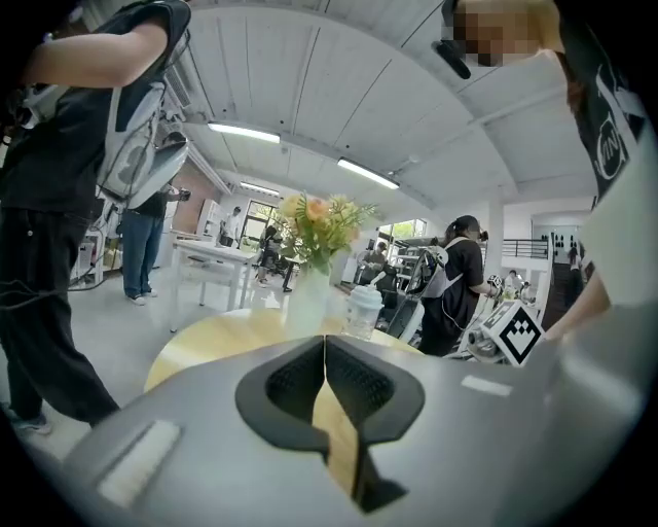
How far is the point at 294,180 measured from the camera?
4.12m

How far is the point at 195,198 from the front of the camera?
356.5 centimetres

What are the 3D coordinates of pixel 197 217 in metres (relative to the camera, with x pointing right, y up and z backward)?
(-3.979, 1.367, -3.971)

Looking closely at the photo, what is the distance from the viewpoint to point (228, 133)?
90.77 inches

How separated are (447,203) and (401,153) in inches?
75.54

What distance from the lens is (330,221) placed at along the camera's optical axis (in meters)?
0.24

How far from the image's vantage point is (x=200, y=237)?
4081 mm

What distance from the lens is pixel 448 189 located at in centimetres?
258.6

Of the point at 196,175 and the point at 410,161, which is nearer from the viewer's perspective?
the point at 410,161

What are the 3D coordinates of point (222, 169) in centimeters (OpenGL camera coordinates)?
(-290.6, 261.4, -355.6)

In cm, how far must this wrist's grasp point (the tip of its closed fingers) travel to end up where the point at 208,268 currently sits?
154.5

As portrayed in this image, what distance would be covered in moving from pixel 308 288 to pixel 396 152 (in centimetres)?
294.0

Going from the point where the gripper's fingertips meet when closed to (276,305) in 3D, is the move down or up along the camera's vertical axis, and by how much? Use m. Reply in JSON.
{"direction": "down", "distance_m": 0.706}

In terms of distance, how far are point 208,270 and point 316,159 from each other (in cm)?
297.4

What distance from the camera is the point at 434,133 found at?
1504 millimetres

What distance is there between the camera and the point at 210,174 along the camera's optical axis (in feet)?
11.16

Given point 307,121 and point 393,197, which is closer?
point 307,121

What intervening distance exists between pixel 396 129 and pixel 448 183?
5.367ft

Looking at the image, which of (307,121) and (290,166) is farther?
(290,166)

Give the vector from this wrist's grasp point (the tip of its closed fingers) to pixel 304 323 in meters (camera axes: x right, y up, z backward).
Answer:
(-0.048, -0.071, -0.184)

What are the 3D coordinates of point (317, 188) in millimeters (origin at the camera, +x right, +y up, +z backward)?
(-234, 2158, -4366)

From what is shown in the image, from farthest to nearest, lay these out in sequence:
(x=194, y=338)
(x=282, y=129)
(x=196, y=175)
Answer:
1. (x=196, y=175)
2. (x=282, y=129)
3. (x=194, y=338)

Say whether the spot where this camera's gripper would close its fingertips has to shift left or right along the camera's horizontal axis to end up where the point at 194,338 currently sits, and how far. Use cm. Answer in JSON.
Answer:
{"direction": "left", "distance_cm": 24.1}

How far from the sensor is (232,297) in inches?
43.79

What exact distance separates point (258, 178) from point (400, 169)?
366.6cm

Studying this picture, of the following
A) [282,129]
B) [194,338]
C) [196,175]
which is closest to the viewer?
[194,338]

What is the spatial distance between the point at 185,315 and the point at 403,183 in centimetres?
431.9
